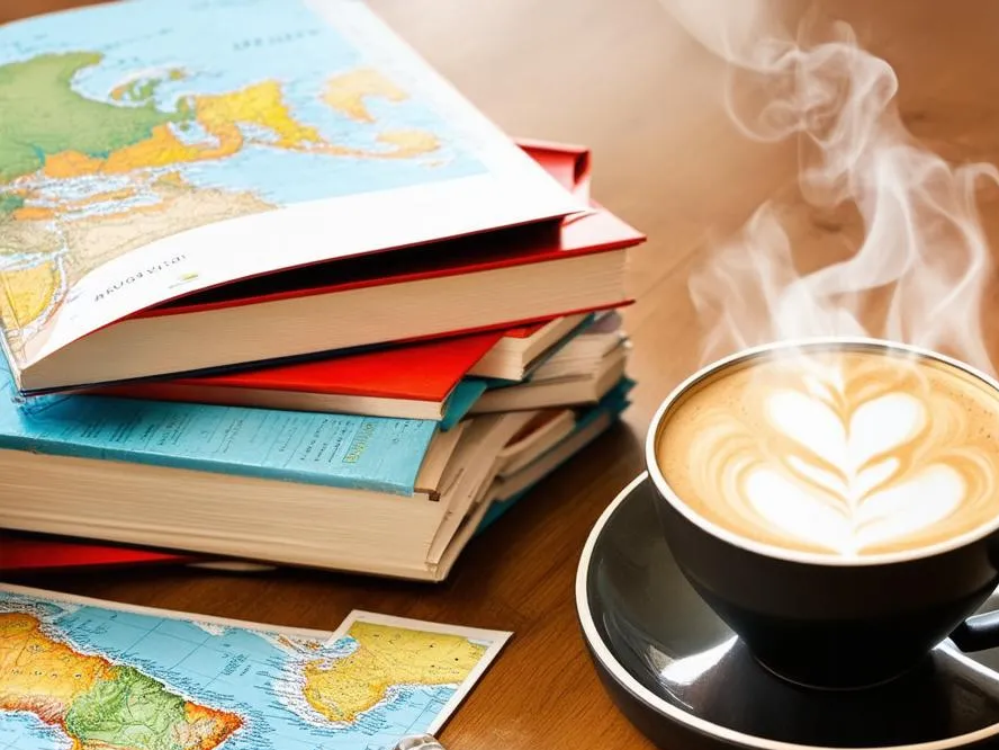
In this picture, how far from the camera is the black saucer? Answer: 0.604 meters
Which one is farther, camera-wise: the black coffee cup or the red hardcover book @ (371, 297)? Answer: the red hardcover book
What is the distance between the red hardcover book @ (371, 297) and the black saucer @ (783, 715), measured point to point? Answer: 0.200 meters
